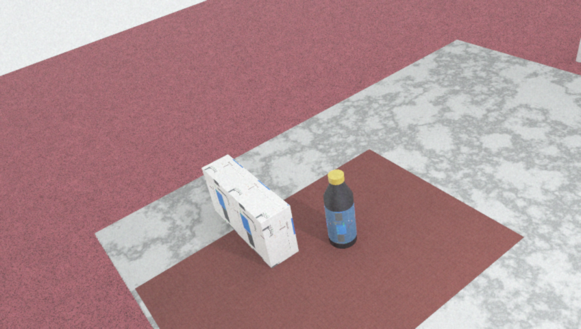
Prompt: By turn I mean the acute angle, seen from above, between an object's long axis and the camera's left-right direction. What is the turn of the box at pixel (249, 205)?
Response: 54 deg

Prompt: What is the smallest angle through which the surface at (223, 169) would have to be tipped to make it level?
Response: 0 deg

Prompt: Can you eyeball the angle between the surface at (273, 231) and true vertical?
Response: 0 deg

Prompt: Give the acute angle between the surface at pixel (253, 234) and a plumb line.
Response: 0 deg

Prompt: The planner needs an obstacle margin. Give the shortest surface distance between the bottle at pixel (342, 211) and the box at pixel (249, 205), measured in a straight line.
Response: 2.7 inches

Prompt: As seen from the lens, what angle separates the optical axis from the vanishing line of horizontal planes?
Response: 37 deg

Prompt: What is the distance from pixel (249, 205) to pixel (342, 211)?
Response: 7.1 inches

